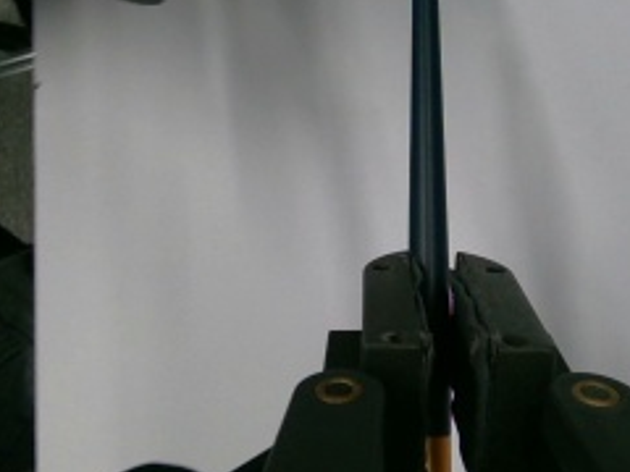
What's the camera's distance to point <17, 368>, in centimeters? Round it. 28
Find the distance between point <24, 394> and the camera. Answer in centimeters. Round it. 28
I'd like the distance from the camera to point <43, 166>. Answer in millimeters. 232
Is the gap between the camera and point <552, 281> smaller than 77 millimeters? nope
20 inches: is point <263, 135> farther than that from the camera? nope
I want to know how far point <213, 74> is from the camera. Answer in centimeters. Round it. 23
